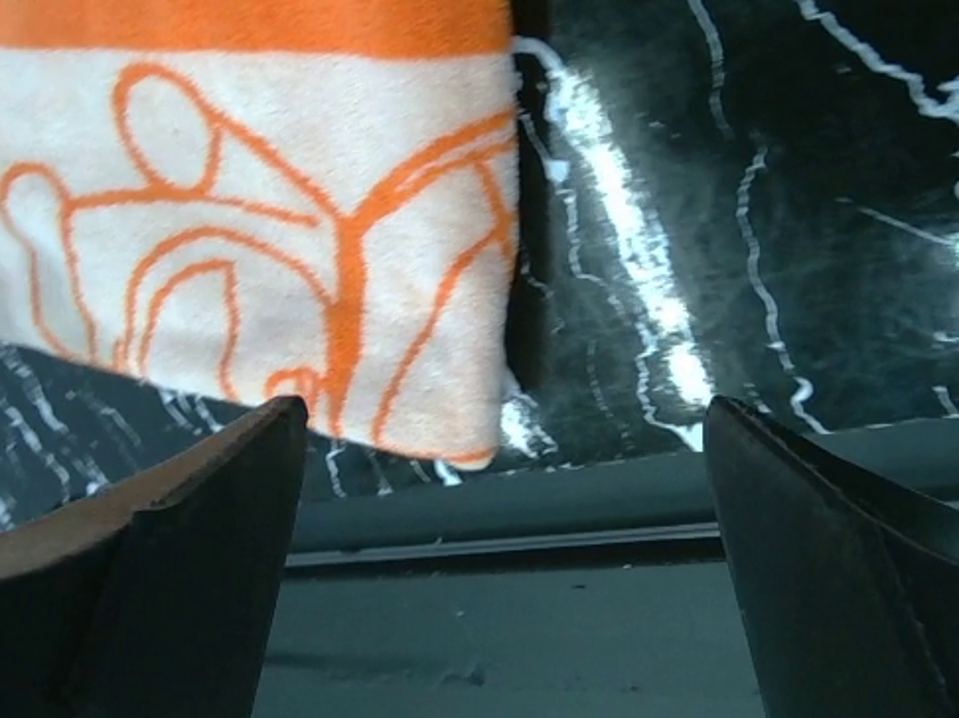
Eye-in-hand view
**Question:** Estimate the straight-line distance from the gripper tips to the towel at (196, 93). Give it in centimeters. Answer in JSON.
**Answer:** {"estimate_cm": 16.6}

